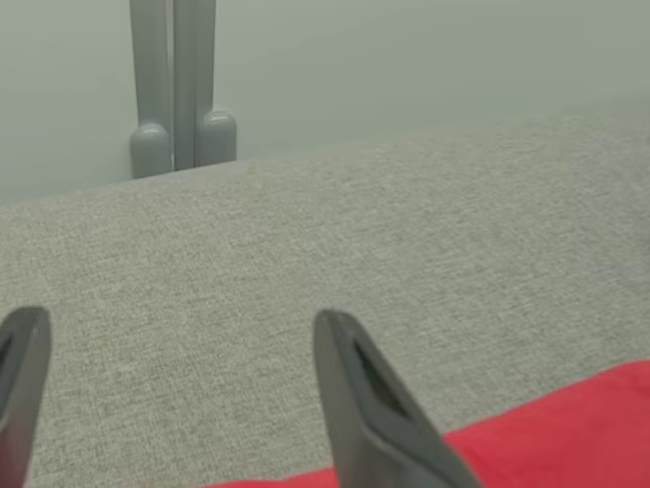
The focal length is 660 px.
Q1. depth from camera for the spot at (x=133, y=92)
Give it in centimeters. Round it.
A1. 59 cm

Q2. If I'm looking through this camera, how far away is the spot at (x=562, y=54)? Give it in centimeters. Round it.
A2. 81 cm

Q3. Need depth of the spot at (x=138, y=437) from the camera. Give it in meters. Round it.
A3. 0.20 m

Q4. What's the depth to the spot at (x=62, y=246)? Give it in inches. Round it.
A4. 11 in

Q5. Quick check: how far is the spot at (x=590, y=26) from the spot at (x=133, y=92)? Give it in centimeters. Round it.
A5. 51 cm

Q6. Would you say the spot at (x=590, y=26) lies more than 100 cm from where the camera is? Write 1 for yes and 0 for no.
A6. 0

